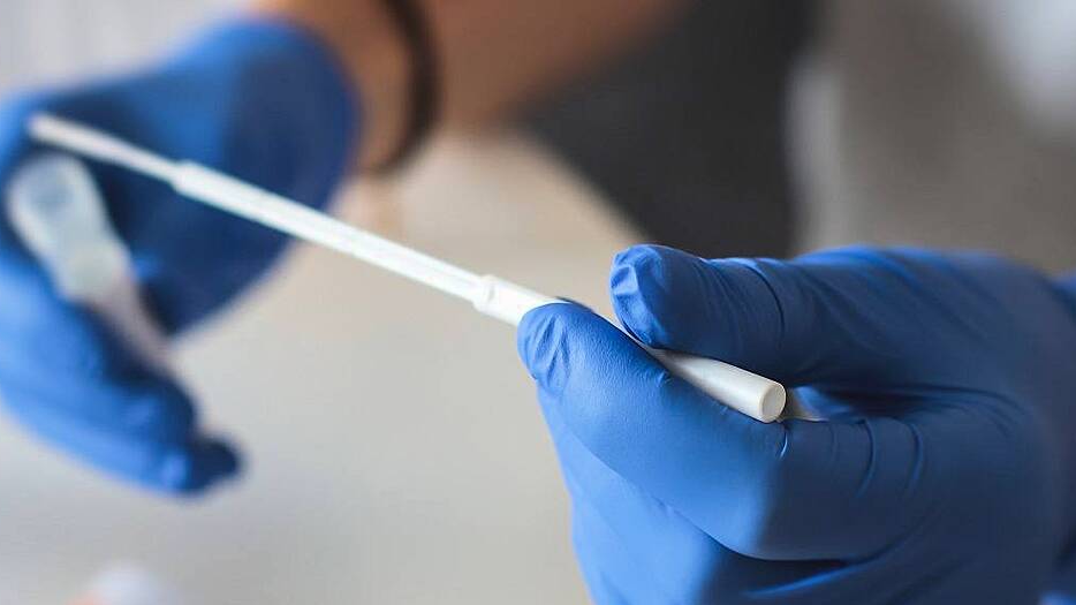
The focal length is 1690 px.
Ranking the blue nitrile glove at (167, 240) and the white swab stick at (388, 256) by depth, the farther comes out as the blue nitrile glove.
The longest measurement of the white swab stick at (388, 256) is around 17.1 cm.
